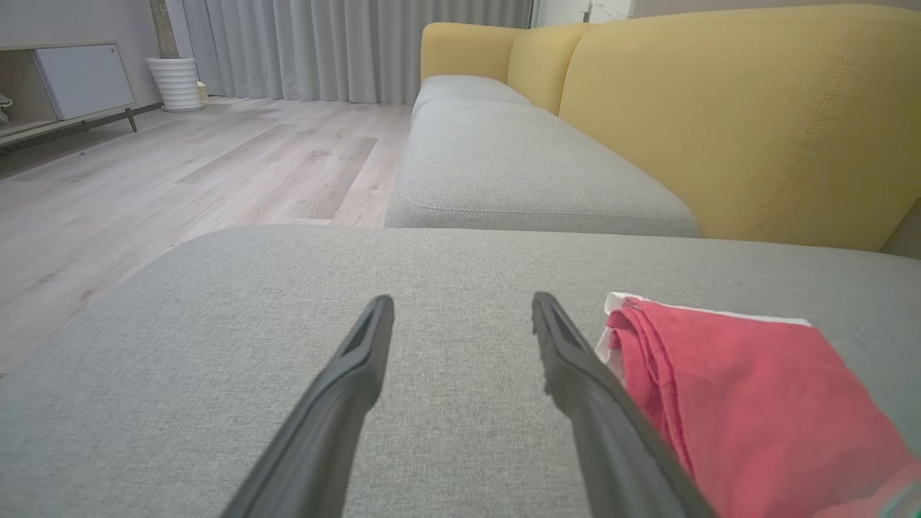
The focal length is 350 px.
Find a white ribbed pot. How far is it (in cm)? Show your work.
Pixel: (175, 83)
Edges: (158, 89), (197, 76)
Size in the image = √((197 - 158)² + (89 - 76)²) = 41 px
Actual size ≈ 29.4 cm
Depth = focal length · actual size / size in the image = 350 · 29.4 / 41 = 251.0 cm
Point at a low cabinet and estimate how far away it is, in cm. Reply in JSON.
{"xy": [83, 80], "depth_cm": 168.4}
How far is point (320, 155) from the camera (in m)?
1.867
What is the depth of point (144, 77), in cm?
244.5
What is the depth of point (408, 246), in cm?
37.8
